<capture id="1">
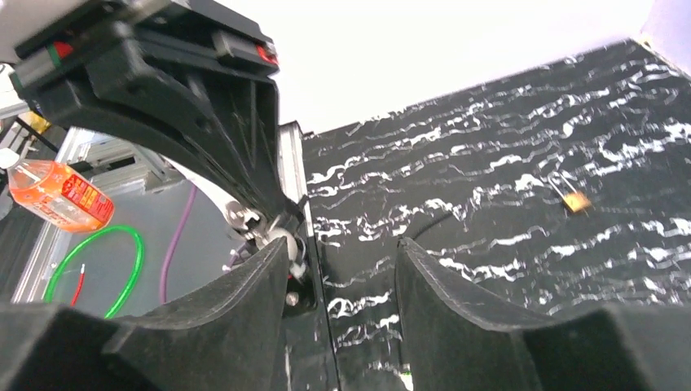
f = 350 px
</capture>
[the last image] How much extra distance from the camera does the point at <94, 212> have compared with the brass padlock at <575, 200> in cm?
16.0cm

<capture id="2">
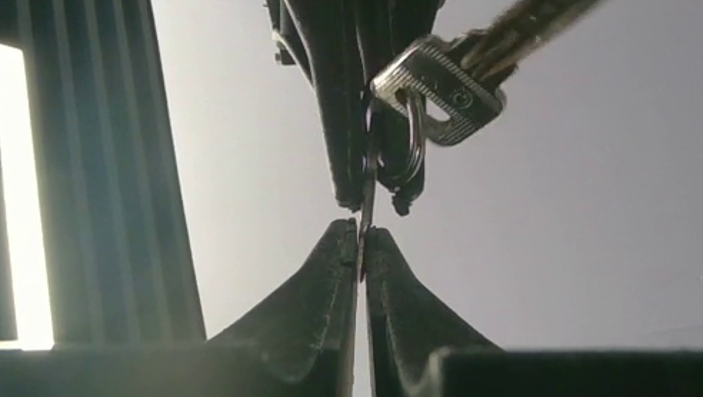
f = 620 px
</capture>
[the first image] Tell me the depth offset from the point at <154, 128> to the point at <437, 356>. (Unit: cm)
-7.5cm

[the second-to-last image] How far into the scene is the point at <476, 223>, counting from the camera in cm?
54.2cm

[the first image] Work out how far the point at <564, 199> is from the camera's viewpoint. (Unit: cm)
52.7cm

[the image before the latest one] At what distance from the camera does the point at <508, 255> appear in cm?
50.2cm

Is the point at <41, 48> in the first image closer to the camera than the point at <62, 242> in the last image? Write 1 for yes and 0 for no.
1

